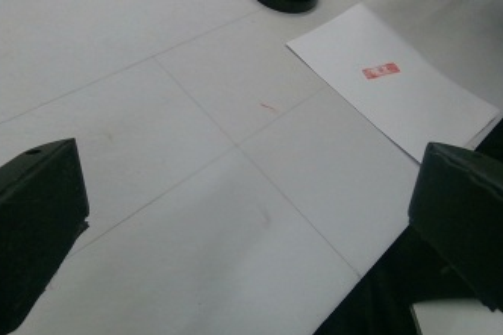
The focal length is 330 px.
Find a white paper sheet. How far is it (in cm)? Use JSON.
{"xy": [423, 109], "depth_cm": 25.3}
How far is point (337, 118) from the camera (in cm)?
23.4
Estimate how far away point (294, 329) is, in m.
0.162
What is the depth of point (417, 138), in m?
0.237
